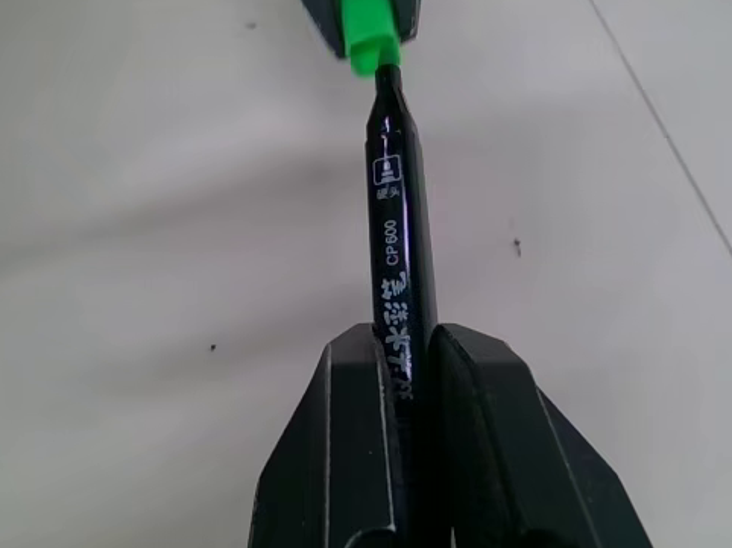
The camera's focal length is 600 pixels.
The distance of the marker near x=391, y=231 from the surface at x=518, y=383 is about 3.8 cm.
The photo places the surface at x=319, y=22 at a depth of 11.6 cm.
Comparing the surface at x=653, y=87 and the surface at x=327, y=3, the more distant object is the surface at x=653, y=87.
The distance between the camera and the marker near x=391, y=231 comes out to 10.0 cm.
